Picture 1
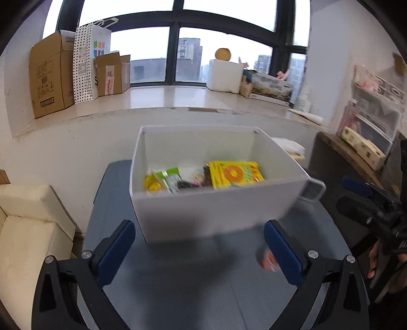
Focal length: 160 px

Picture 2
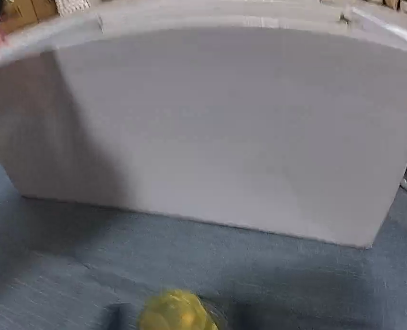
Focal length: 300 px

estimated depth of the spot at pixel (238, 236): 17.2 cm
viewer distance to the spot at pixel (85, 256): 16.6 cm
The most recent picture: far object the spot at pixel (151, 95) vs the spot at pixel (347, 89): the spot at pixel (151, 95)
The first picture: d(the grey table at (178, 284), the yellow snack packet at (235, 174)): 25.9 cm
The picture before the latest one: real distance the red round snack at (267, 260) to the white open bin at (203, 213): 14.1 cm
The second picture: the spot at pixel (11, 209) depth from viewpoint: 21.3 cm
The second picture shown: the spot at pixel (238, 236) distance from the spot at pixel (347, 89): 10.6 cm
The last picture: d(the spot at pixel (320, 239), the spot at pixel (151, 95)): 12.5 cm
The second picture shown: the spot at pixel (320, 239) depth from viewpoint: 16.4 cm
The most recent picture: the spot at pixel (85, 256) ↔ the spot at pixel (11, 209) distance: 10.5 cm
